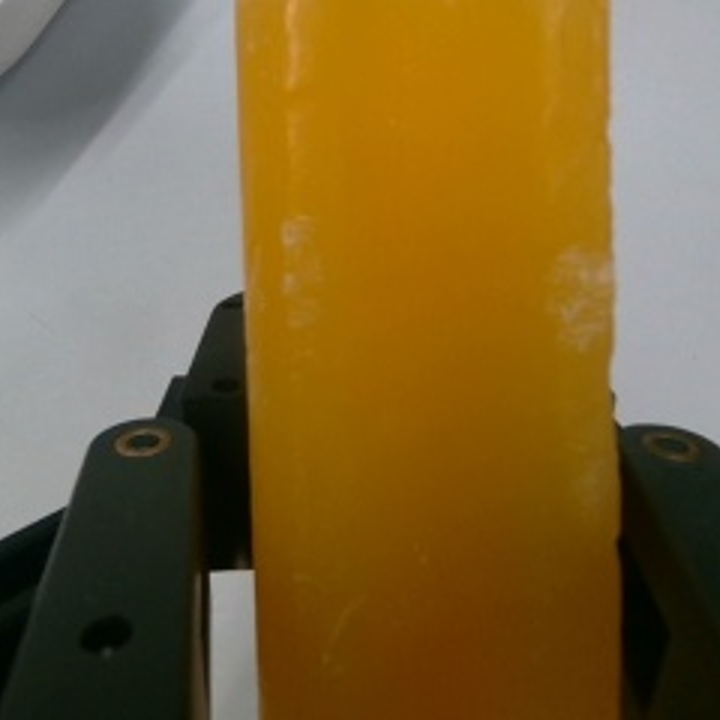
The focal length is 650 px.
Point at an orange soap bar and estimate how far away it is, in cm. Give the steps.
Position in the image: (427, 103)
Edges: (250, 363), (607, 356)
Span in the image = √((607 − 250)² + (363 − 356)²) = 357 px
Physical span ≈ 3.8 cm
Depth = focal length × physical span ÷ span in the image = 650 × 3.8 ÷ 357 = 6.9 cm
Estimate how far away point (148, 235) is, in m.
0.202
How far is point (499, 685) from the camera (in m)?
0.069
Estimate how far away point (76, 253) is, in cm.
19.9
